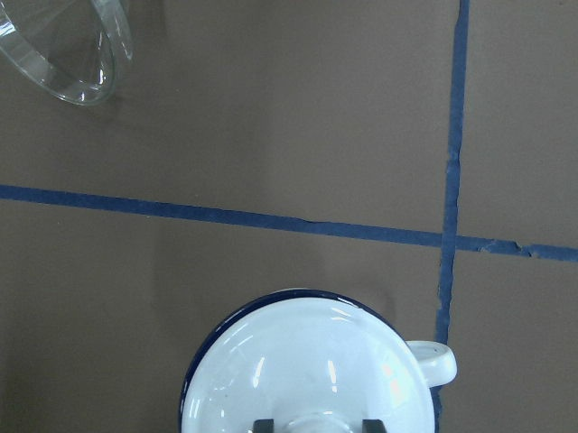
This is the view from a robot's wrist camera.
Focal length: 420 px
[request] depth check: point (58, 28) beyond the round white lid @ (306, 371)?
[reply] yes
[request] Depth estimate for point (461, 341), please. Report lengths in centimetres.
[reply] Point (461, 341) sits about 28.7 cm away.
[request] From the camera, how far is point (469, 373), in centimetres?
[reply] About 28.5 cm.
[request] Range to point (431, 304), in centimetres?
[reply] About 28.9 cm.
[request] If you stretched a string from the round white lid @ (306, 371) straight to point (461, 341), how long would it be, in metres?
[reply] Estimated: 0.149 m.
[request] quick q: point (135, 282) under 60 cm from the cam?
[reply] yes
